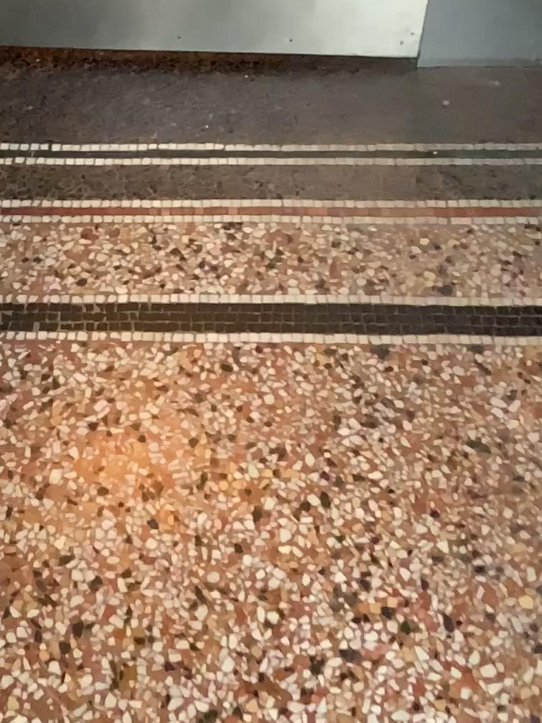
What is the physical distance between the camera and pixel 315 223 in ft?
5.77

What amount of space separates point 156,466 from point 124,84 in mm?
777

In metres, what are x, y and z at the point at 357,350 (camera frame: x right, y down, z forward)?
(0.12, -0.02, 1.61)

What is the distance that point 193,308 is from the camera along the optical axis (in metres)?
1.65

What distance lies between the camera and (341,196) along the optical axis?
180cm

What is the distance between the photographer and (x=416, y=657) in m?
1.36

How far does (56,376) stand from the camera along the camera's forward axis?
1562mm

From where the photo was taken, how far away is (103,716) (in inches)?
51.3

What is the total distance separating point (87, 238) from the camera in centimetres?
172

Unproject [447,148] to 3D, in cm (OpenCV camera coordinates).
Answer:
(29, -35, 187)

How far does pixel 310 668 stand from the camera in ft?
4.42

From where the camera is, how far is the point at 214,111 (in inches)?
75.2

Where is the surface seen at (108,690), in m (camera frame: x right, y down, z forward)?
(-0.19, 0.37, 1.32)
